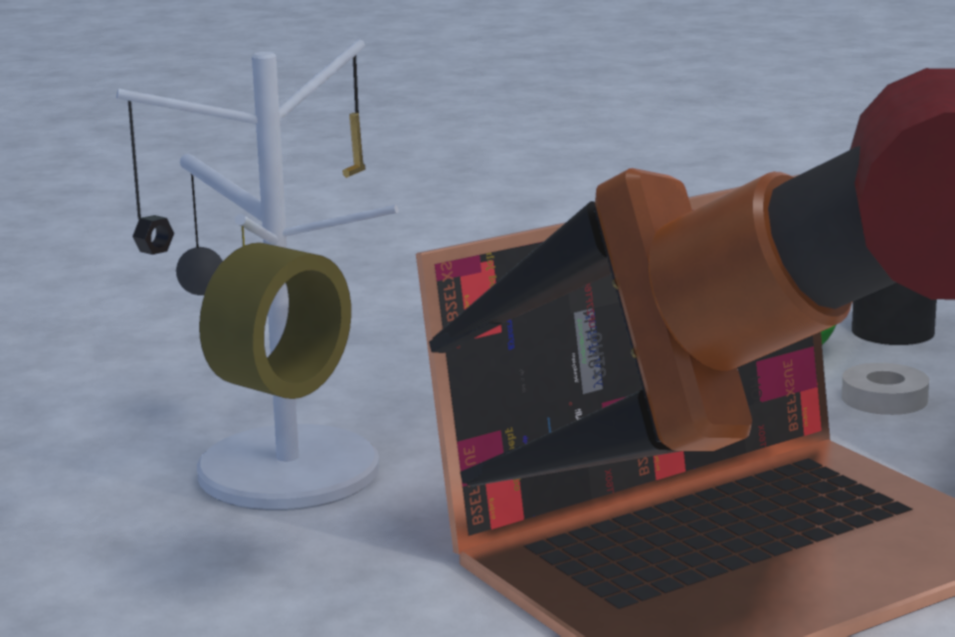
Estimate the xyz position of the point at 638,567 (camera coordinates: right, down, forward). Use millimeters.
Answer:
(109, 169, 1256)

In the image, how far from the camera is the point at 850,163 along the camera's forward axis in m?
0.765

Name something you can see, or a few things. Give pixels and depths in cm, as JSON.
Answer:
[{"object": "nut", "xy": [145, 234], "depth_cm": 134.1}, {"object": "hex key", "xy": [356, 147], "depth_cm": 143.9}]

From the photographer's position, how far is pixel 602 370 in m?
1.338

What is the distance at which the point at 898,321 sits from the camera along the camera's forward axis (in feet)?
5.522

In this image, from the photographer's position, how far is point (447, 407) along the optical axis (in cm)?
127.2

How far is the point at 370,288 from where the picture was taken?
74.05 inches

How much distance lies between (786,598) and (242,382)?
38.4cm

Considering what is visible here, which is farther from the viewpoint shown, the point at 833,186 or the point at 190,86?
the point at 190,86

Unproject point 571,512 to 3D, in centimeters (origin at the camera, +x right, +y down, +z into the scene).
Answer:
(6.8, 13.9, 133.6)

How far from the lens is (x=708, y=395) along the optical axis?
32.26 inches

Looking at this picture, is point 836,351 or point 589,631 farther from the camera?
point 836,351

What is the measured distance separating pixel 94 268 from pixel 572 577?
889 mm

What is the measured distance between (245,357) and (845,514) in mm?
450

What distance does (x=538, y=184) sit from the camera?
88.36 inches

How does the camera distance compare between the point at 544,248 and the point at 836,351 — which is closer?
the point at 544,248

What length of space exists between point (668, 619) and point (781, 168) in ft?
3.910

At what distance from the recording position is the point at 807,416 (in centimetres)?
144.5
